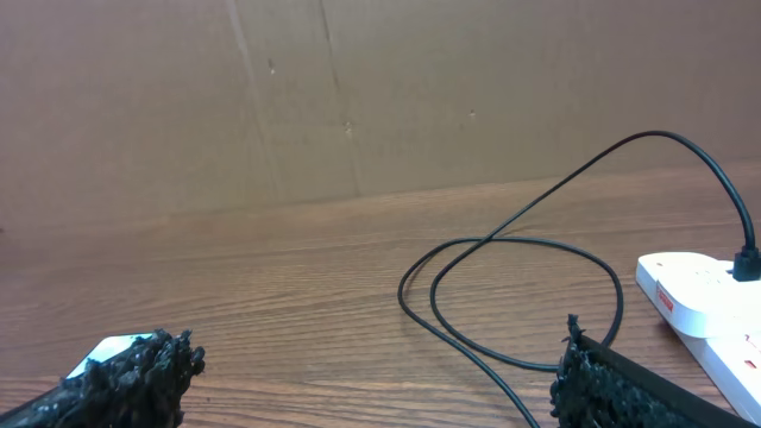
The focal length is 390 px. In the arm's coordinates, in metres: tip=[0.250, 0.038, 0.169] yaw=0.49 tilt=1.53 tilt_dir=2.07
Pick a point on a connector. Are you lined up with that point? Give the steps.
Connector: at (746, 271)
Going straight down, the gripper lands: below the picture
Error right in the picture ~ 0.227 m
Error up in the picture ~ 0.144 m
Picture right, in the arm's axes = (cos(yaw), sin(yaw)) = (cos(0.49), sin(0.49)) = (0.882, 0.471)
Picture up, in the arm's axes = (-sin(yaw), cos(yaw)) = (-0.471, 0.882)
Move = error right * picture right + error up * picture up = 0.227 * (0.882, 0.471) + 0.144 * (-0.471, 0.882) = (0.132, 0.234) m
Goal = tip + move = (0.250, 0.038) + (0.132, 0.234) = (0.382, 0.272) m
Length of the move = sqrt(0.132**2 + 0.234**2) = 0.269 m
Lined up (within 0.02 m)? 0.269 >= 0.02, so no
